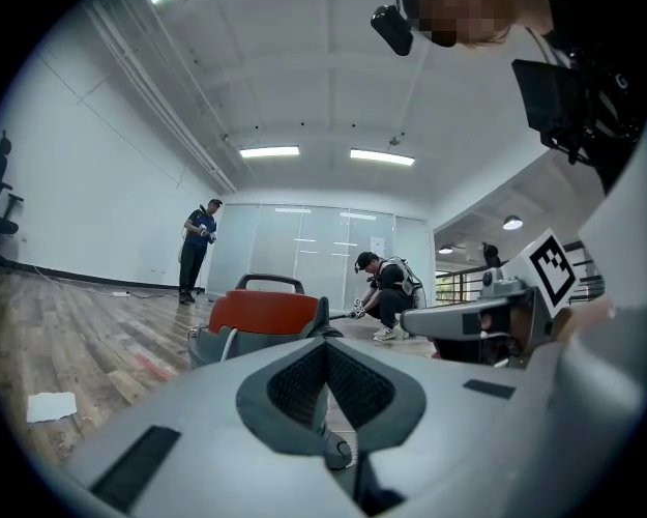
The standing person @ (x=200, y=252) and the point at (x=311, y=140) differ in depth, and the closer of them is the standing person @ (x=200, y=252).
From the lens, the point at (x=265, y=177) is about 375 cm away.
Depth comparison of the point at (x=321, y=198) and the point at (x=345, y=134): the farther is the point at (x=321, y=198).
The straight-line distance between the point at (x=321, y=198) and the point at (x=311, y=140) is 131 cm.
From the viewpoint of this photo, the point at (x=300, y=207) is 354 cm away.
The point at (x=378, y=212) appears at a camera distance of 346 cm.
Measured from the camera, the point at (x=258, y=204) is 360 cm away.
